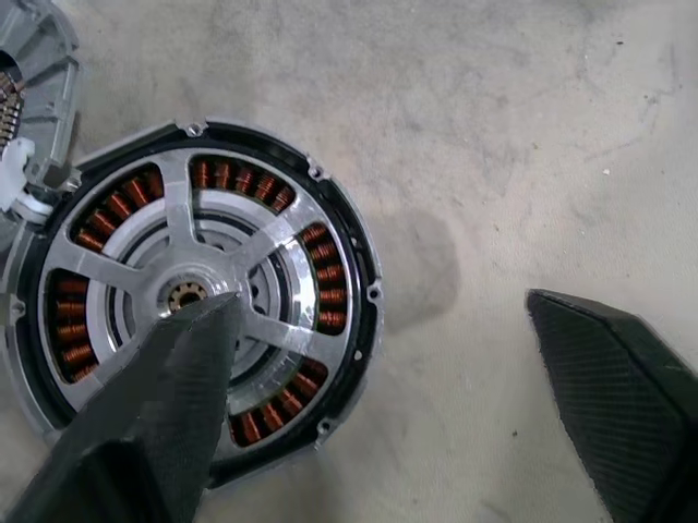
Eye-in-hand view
From the point at <426, 309>, how far is the point at <537, 220>? [inches] Number only.
2
Estimate the distance between the camera and the point at <413, 214>. [inches] Number only.
5
The point at <426, 309> is how far from the camera? [inches] Number only.
5
What's the range from the camera to the point at <323, 423>? [inches] Number only.
5
camera to the point at <598, 147> distance pls
[inches] Number only.
5
Are the camera and the point at <537, 220> separated by more than 2 inches?
yep
What is the depth value of the point at <26, 274>? [inches] Number only.
4
